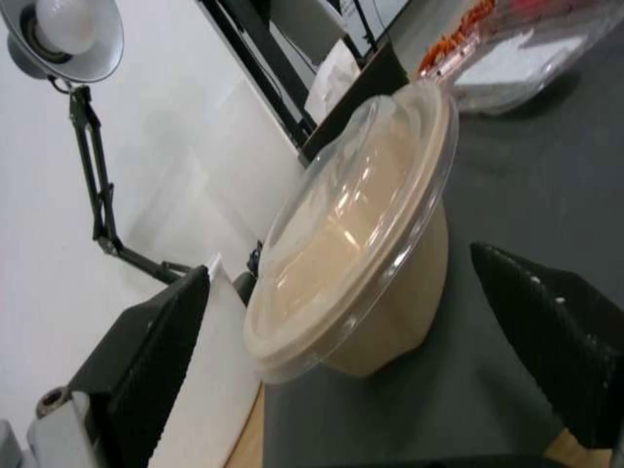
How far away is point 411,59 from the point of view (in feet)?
9.057

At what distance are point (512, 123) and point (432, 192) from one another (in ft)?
0.459

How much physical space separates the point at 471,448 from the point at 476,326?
43 mm

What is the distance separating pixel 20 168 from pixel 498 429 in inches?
32.69

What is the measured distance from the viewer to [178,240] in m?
0.680

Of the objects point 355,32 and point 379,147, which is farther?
point 355,32

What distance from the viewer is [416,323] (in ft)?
0.501

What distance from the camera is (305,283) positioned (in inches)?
5.37

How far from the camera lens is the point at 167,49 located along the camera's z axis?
24.63 inches

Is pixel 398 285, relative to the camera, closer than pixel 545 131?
Yes

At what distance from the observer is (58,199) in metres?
0.635

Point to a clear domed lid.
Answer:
(338, 214)

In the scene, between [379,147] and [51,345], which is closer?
[379,147]

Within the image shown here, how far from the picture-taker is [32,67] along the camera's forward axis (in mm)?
403

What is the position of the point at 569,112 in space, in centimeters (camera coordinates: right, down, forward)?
(15.0, -5.4, 18.2)

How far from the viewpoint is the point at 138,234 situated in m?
0.668

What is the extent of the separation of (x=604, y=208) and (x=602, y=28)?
0.096 metres

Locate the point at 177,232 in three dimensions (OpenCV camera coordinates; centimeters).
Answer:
(-28.9, -0.6, 67.7)
